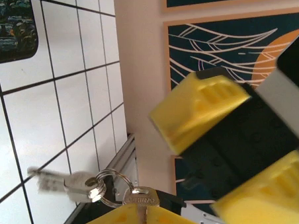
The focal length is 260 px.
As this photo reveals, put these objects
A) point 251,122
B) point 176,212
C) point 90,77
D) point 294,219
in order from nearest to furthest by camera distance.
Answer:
point 294,219, point 251,122, point 176,212, point 90,77

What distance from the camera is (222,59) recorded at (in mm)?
648

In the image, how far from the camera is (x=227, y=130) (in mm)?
169

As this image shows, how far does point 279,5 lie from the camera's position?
23.67 inches

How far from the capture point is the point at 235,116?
16.8cm

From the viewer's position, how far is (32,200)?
29.3 centimetres

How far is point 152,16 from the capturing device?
648 millimetres

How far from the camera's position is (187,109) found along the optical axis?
12.3 cm

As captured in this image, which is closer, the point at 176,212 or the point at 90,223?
the point at 90,223

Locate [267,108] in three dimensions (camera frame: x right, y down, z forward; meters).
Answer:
(0.072, -0.002, 0.164)

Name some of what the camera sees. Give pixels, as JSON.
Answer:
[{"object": "key", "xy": [139, 197]}]

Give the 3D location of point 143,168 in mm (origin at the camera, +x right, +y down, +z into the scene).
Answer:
(-19, 164, 758)

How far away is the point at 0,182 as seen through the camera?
0.25 m

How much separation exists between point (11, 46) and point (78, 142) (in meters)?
0.27

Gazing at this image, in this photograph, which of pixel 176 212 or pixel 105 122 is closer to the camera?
pixel 176 212

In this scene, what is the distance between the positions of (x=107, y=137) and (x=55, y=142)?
19.4 cm

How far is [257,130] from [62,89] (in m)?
0.28

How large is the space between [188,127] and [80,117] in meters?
0.33
